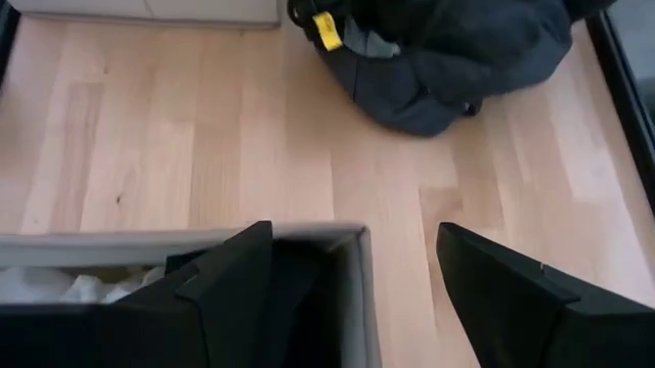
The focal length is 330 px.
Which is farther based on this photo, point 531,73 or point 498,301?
point 531,73

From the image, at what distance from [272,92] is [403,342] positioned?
0.954 ft

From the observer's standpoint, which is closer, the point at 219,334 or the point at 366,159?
the point at 219,334

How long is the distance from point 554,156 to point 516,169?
56 millimetres

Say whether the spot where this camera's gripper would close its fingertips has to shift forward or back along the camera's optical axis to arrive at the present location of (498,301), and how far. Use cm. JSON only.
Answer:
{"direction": "back", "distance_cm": 3.3}

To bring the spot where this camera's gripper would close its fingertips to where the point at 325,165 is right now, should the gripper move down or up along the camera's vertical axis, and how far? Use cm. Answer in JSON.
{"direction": "up", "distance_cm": 4.1}

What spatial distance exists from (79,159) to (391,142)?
0.32 meters

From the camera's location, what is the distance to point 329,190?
1.135 ft

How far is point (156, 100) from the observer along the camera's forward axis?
352mm

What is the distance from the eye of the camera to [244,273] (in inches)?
3.07

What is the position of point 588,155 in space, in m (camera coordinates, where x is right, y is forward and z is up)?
(0.321, 0.402, 0.037)

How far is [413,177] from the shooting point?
36.3cm

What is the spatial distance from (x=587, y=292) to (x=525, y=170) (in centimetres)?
37.1

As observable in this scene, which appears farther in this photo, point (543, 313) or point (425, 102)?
point (425, 102)

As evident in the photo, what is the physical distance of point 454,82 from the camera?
30.7 cm

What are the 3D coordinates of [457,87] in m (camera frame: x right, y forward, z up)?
(0.124, 0.309, 0.092)

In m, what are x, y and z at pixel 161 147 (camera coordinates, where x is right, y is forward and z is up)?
(-0.166, 0.337, 0.039)

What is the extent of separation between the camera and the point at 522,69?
0.29 meters

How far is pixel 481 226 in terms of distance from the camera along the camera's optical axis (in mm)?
356

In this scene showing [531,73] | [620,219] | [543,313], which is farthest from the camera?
[620,219]

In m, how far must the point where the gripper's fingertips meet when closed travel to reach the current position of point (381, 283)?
0.23

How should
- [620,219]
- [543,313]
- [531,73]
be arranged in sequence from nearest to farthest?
1. [543,313]
2. [531,73]
3. [620,219]

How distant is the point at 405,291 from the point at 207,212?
0.21 meters

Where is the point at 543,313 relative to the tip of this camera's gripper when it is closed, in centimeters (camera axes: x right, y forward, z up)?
(3.1, -4.7, -0.6)

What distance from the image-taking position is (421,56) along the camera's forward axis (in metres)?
0.31

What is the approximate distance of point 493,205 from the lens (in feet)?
1.20

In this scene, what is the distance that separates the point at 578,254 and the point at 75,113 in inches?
21.69
